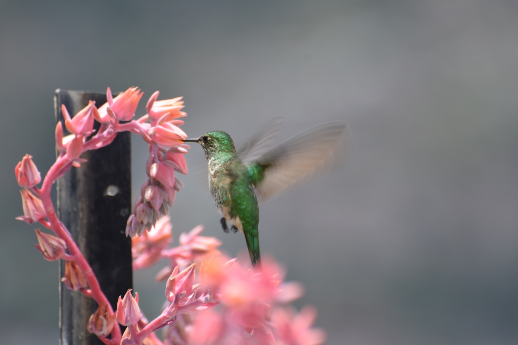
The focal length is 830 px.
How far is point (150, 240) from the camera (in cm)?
44.6
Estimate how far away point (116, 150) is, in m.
0.42
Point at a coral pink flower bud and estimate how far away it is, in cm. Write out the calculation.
Position in the image: (165, 108)
Endpoints: (145, 105), (186, 114)
Size in the image = sqrt((186 - 145)**2 + (114 - 105)**2) = 42 px
True size ~ 2.0 cm
Distance = focal length * true size / size in the image = 830 * 2.0 / 42 = 39.5 cm
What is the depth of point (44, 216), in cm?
38.0
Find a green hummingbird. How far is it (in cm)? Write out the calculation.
Position in the image: (261, 172)
Endpoints: (214, 202), (343, 122)
Size in the image = sqrt((343 - 214)**2 + (202 - 122)**2) = 152 px
True size ~ 9.0 cm
Distance = focal length * true size / size in the image = 830 * 9.0 / 152 = 49.1 cm
